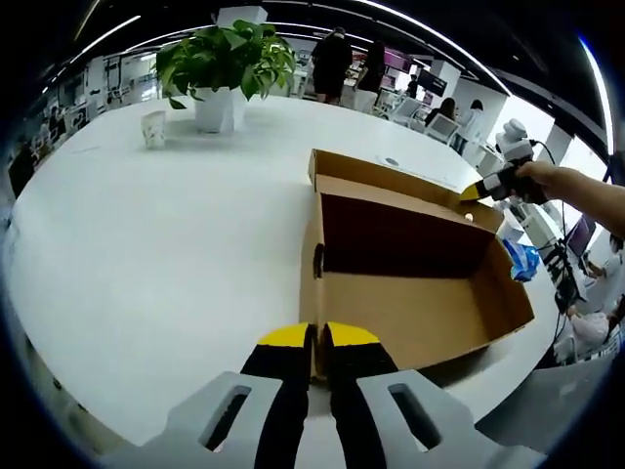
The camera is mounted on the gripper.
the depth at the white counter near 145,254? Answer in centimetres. 19.0
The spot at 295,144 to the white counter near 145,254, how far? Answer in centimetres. 39.8
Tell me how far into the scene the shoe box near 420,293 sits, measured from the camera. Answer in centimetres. 22.4
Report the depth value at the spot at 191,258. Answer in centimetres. 20.8
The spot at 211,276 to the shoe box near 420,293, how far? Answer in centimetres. 24.5
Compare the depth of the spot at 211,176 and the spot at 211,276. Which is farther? spot at 211,176
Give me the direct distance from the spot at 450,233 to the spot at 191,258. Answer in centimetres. 31.6
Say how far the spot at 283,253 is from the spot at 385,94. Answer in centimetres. 415.9
